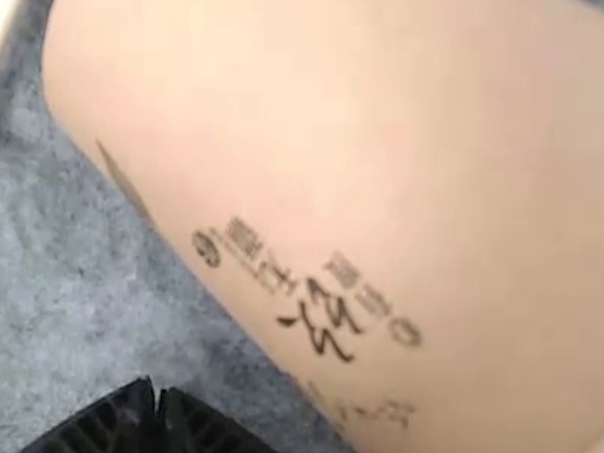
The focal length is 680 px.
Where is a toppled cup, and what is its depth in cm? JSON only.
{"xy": [344, 170], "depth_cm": 7.7}
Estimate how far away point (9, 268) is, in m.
0.138
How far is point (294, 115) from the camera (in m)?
0.080
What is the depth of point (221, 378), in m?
0.134
